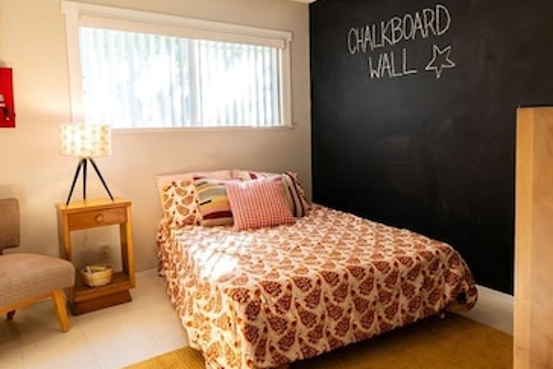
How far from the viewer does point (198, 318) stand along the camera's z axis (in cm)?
231

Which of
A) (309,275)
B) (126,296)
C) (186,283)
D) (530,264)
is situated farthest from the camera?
(126,296)

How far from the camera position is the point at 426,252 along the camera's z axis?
2453mm

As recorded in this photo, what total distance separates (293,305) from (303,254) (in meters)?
0.41

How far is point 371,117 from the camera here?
3671 mm

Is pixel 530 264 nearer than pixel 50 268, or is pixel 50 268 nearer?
pixel 530 264

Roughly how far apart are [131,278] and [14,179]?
103 cm

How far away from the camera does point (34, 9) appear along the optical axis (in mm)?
3028

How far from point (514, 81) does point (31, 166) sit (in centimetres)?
326

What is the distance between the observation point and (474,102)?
9.28 feet

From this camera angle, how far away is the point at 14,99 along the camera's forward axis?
3.03 meters

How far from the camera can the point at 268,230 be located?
3.01 meters

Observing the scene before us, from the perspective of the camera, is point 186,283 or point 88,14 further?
point 88,14

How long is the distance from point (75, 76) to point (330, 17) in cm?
223

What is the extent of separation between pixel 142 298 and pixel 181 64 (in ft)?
6.07

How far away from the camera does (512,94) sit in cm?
261

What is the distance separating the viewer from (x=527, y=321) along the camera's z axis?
3.17ft

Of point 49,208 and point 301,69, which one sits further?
point 301,69

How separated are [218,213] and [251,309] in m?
1.27

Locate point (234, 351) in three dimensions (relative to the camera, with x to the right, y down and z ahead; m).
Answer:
(-0.18, 0.73, 2.00)

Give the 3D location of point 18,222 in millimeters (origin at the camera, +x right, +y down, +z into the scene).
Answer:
(-1623, 231, 2930)

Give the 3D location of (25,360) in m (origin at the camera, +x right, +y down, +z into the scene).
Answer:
(-1.30, 0.91, 2.45)

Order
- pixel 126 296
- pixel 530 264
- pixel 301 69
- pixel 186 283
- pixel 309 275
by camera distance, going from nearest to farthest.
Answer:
pixel 530 264 < pixel 309 275 < pixel 186 283 < pixel 126 296 < pixel 301 69
